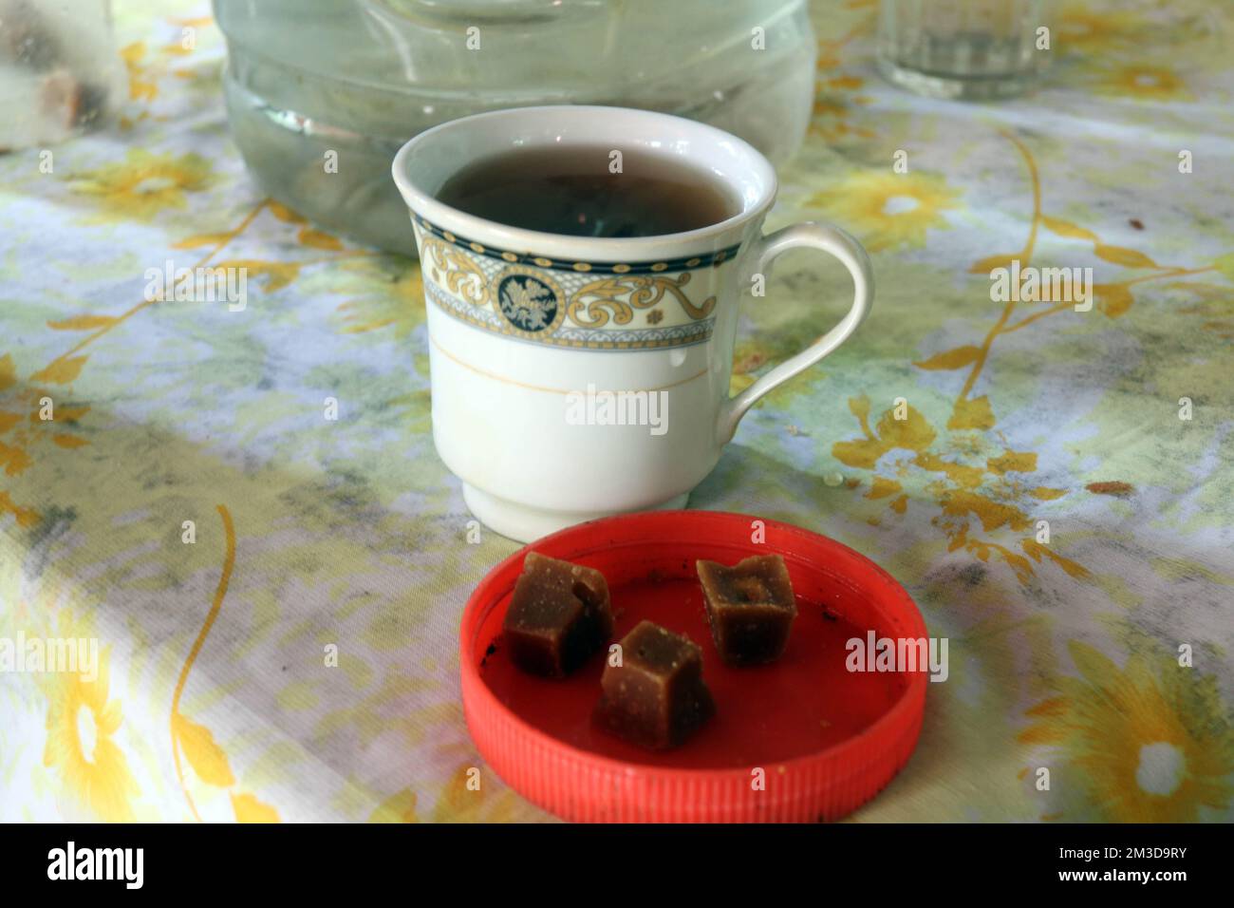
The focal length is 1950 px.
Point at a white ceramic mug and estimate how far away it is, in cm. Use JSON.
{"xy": [593, 324], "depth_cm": 40.6}
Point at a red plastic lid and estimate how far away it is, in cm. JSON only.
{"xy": [760, 710], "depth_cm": 38.9}
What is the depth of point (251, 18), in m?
0.56
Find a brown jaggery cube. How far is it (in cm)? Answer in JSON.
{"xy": [655, 689], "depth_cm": 36.8}
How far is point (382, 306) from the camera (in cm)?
55.1
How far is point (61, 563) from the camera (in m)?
0.43
